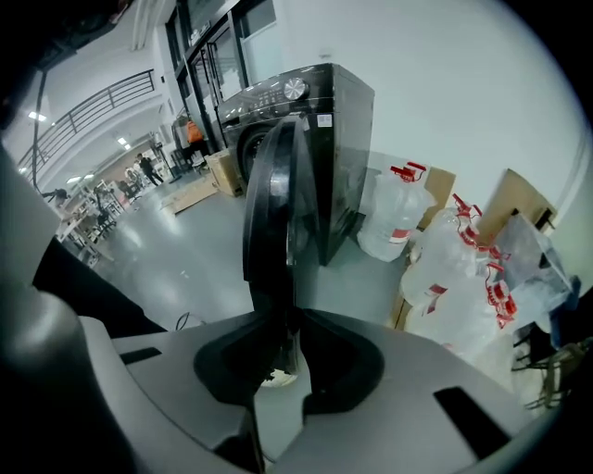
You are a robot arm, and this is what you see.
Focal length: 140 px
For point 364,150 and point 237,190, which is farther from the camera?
point 237,190
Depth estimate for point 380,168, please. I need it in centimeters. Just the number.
71.4
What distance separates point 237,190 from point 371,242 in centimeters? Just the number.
137.4
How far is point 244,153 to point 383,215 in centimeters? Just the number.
69.8
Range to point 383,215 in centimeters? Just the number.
58.7
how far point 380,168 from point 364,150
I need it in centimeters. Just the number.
28.5
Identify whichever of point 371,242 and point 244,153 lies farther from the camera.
point 371,242
